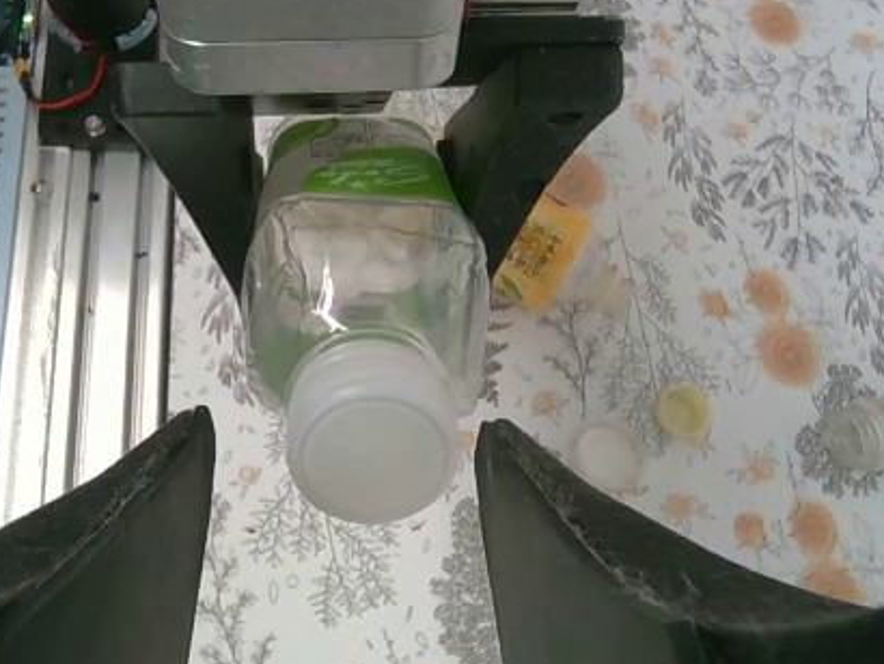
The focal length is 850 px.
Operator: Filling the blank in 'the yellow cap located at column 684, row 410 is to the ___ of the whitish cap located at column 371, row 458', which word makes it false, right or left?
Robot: left
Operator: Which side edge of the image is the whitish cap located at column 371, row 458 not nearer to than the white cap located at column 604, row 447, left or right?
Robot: right
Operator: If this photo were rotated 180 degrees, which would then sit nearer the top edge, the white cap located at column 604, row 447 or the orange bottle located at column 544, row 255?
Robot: the white cap
